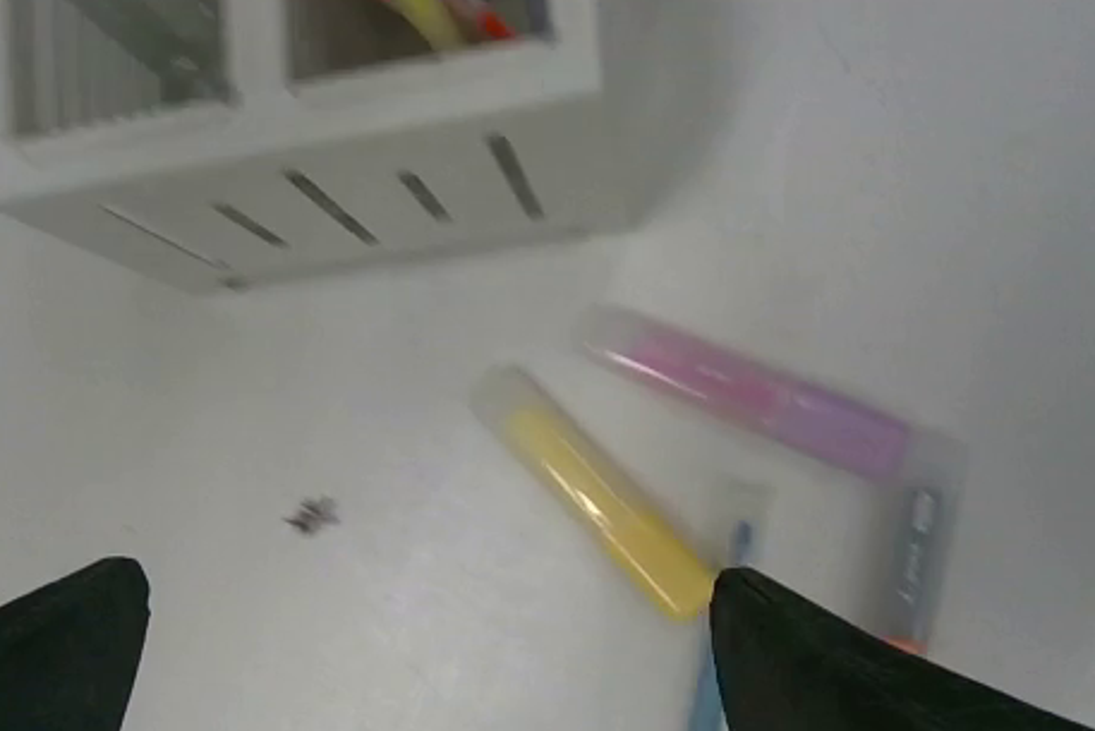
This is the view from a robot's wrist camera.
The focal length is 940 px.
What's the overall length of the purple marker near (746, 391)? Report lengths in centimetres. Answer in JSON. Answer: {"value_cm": 12.4}
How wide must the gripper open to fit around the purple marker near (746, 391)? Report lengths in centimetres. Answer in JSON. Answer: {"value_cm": 2.3}
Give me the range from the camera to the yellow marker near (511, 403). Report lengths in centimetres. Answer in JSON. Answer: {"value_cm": 37.1}
